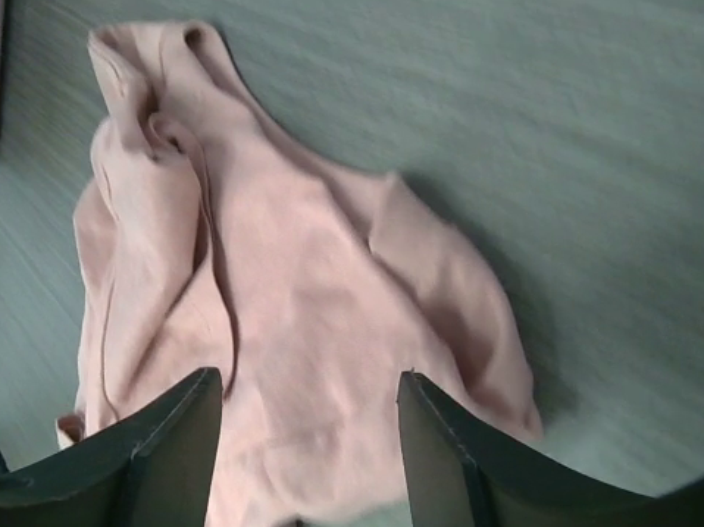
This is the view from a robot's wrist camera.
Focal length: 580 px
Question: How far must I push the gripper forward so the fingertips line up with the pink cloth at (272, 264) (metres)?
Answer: 0.091

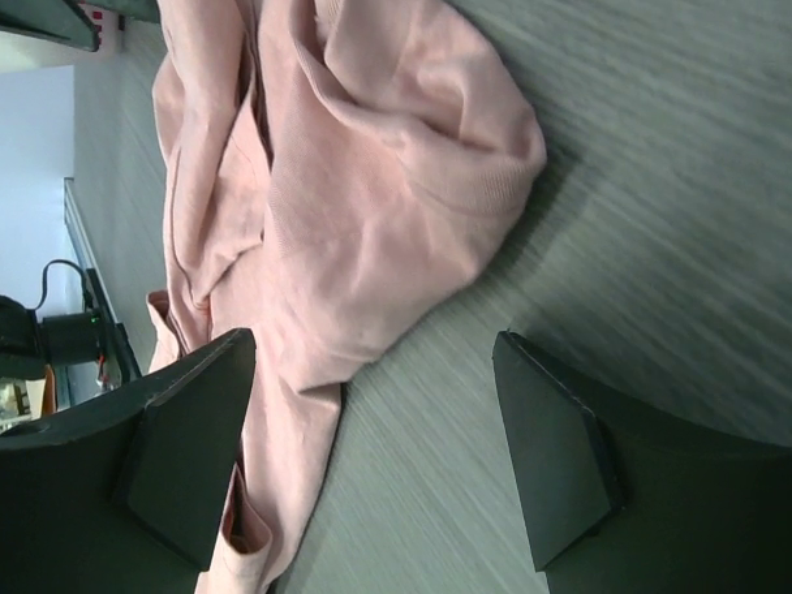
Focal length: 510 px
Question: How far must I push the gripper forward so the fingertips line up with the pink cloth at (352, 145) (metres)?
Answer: 0.073

